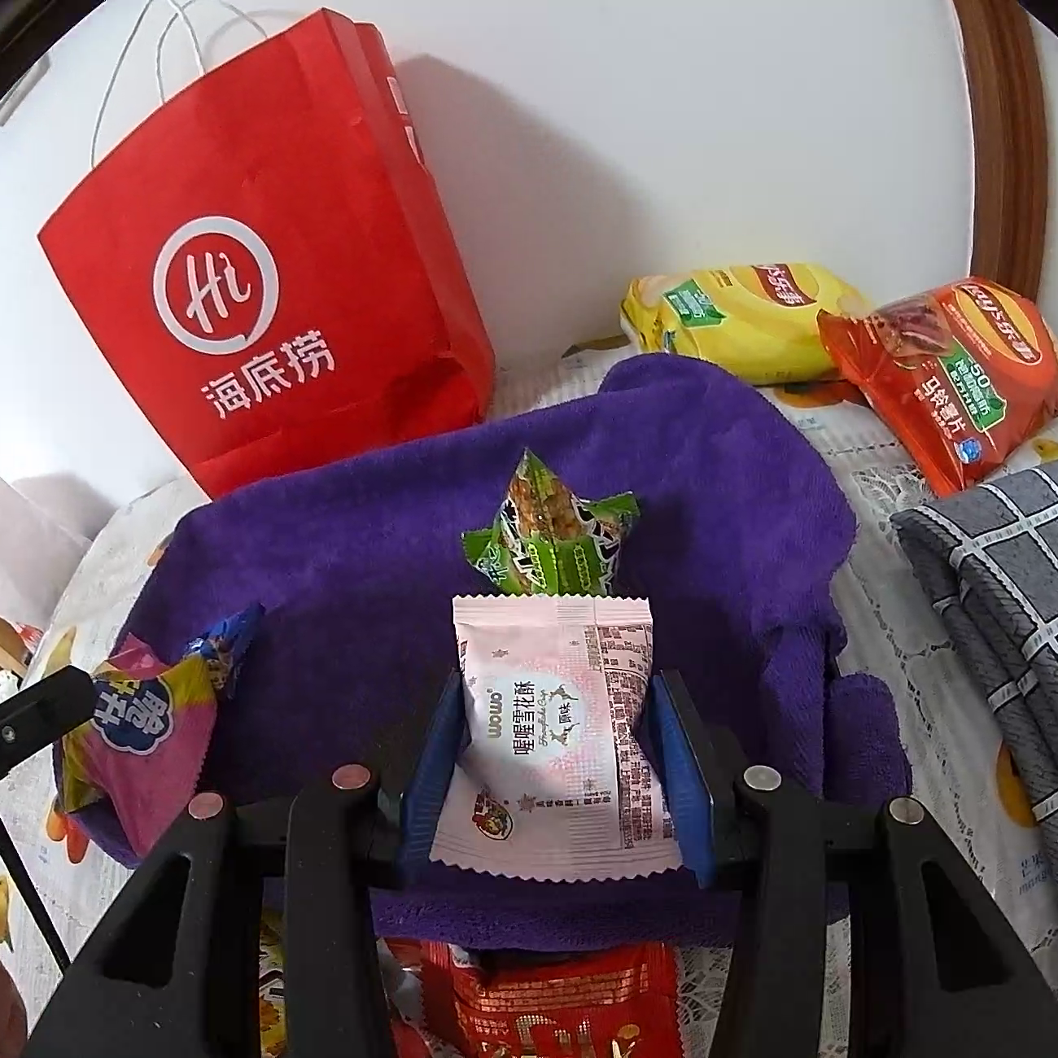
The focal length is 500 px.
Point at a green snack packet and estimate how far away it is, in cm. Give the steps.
Position in the image: (548, 541)
Opposite edges: (498, 513), (617, 563)
Apparent size = sqrt((617 - 498)**2 + (563 - 513)**2) = 129 px
True size ~ 4.1 cm
Distance from the camera = focal length * true size / apparent size = 500 * 4.1 / 129 = 15.9 cm
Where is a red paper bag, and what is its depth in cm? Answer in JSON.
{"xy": [260, 262], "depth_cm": 19.0}
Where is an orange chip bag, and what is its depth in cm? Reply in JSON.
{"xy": [960, 365], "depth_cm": 17.3}
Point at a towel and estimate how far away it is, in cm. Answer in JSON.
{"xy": [354, 563], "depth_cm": 23.5}
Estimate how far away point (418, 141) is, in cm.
23.8
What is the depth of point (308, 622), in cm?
21.5
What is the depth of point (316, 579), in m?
0.235
